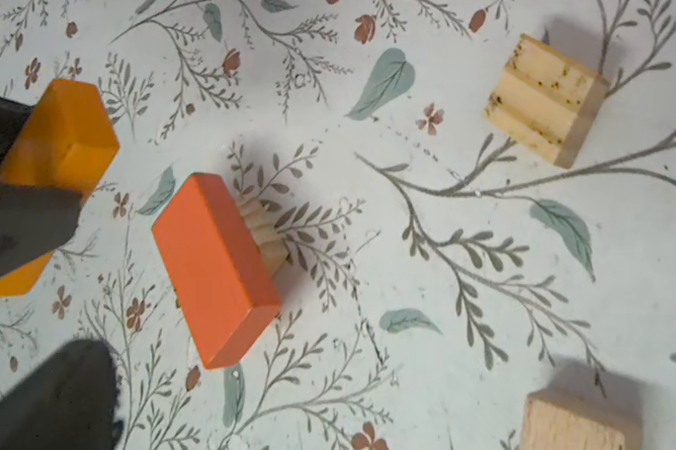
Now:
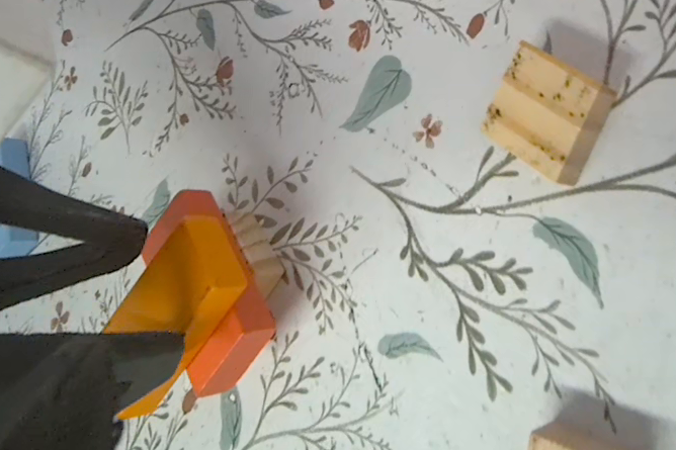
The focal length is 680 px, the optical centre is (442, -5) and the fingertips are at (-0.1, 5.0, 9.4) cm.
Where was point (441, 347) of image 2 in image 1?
[441, 321]
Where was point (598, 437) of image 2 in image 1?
[589, 401]
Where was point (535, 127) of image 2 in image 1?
[534, 114]
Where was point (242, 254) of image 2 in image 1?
[249, 235]
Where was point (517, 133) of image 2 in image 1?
[516, 119]
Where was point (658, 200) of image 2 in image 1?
[647, 182]
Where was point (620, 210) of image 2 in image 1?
[612, 191]
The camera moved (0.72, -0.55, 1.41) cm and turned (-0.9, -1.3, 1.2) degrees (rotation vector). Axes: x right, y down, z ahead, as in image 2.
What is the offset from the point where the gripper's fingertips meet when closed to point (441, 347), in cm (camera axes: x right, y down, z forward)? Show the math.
Same point in image 1: (441, 321)
Lens distortion: small
Without the rotation = (441, 321) rotated by (0.9, 1.3, -1.2) degrees = (463, 308)
Parallax in y = 308 - 347 = -39 px
Pixels from centre = 308 - (-5) = 313 px
Depth = (focal length × move down - pixels from centre × move ahead) / parallax = (680 × (-0.55) - 313 × 1.41) / (-39) = (-374 - 441.33) / (-39) = -815.33 / (-39) = 20.9 cm
Right of the camera ≈ 0.0 cm
Down from the camera ≈ 10.1 cm
Offset = (right, down, depth) - fingertips = (0.0, 10.1, 20.9) - (-0.1, 5.0, 9.4) = (0.1, 5.1, 11.5) cm
Between the fingers? no
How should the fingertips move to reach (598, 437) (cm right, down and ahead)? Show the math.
Same point in image 1: (589, 401)
Lens distortion: small
Without the rotation = (589, 401) rotated by (0.9, 1.3, -1.2) degrees = (612, 385)
Parallax in y = 385 - 437 = -52 px
Pixels from centre = 385 - (-5) = 390 px
Depth = (focal length × move down - pixels from centre × move ahead) / parallax = (680 × (-0.55) - 390 × 1.41) / (-52) = (-374 - 549.9) / (-52) = -923.9 / (-52) = 17.8 cm
Right of the camera ≈ 4.1 cm
Down from the camera ≈ 10.9 cm
Offset = (right, down, depth) - fingertips = (4.1, 10.9, 17.8) - (-0.1, 5.0, 9.4) = (4.2, 5.9, 8.4) cm
Between the fingers? no
